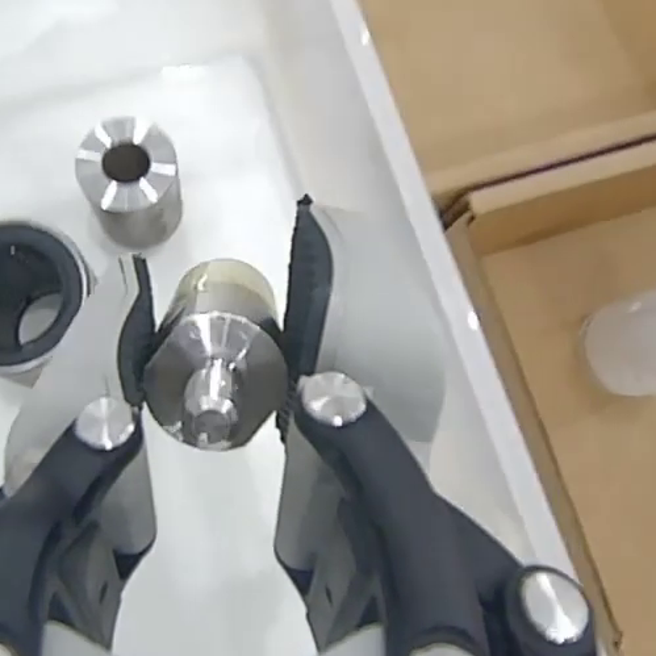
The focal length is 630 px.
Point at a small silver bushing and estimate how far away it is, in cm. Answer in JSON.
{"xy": [125, 161], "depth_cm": 24.1}
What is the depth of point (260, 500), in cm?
25.5
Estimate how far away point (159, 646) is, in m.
0.240
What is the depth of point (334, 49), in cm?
21.0
